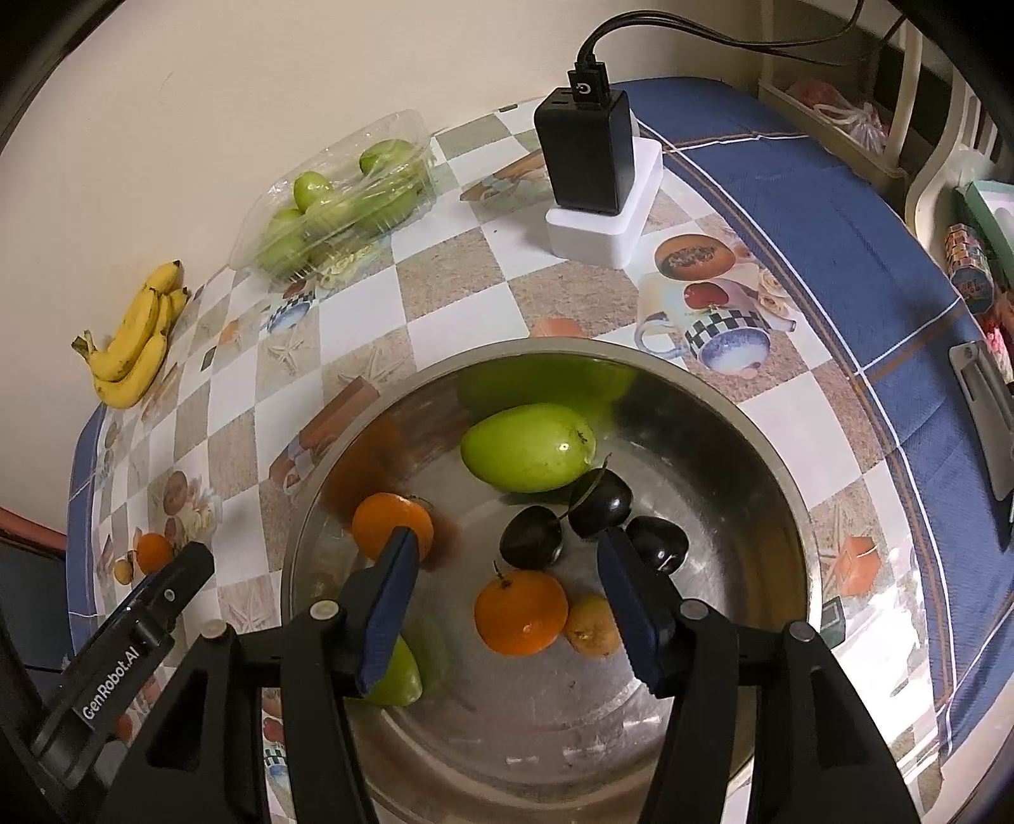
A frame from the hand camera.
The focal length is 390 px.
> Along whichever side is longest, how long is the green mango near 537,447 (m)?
around 0.056m
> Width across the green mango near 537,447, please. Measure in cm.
around 3.5cm
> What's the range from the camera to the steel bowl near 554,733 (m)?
around 0.137m
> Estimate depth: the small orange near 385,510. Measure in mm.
around 159mm
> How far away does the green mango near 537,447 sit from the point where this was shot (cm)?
around 14.9cm
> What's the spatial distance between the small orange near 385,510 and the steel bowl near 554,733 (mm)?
around 128mm
